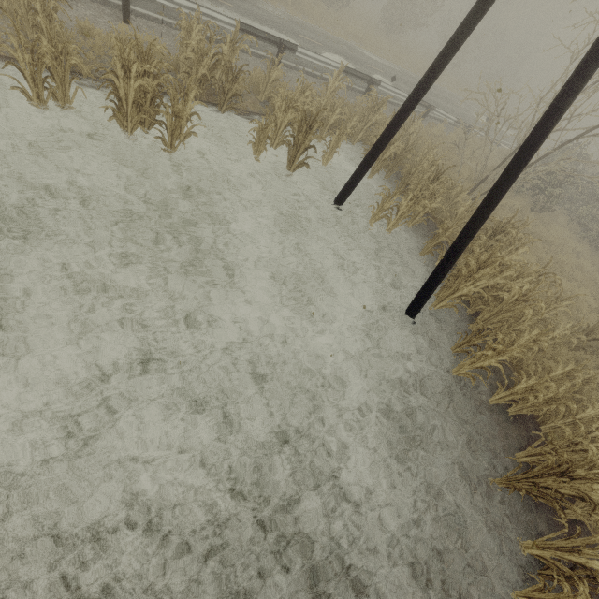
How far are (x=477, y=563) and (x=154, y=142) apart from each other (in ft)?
33.3

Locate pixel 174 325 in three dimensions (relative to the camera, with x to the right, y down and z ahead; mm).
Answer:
(-1996, 411, 4785)

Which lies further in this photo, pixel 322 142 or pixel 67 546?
pixel 322 142

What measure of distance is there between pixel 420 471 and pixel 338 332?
2.75 meters

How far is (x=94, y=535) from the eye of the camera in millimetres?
3156

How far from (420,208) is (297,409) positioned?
20.6 feet

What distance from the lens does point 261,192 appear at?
25.0 ft

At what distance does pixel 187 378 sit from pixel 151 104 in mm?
5822

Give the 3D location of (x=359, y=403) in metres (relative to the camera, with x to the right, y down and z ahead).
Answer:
(1.08, 1.86, 5.34)

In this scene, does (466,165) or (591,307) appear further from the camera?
(466,165)

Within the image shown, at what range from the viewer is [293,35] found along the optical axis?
1448cm

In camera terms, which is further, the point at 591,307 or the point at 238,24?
the point at 591,307

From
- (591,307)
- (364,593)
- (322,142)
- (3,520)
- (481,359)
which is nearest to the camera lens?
(3,520)

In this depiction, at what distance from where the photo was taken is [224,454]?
405 cm

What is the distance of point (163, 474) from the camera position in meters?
3.67

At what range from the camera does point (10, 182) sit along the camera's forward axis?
16.4 feet

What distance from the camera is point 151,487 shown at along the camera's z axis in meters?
3.56

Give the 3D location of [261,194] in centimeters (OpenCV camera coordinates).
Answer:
(-96, -267, 759)

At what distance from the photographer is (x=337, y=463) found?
4.59m

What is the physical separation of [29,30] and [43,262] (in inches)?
227

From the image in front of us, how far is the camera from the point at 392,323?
686 centimetres

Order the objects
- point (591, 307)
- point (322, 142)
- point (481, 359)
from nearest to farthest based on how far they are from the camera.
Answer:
point (481, 359) → point (322, 142) → point (591, 307)
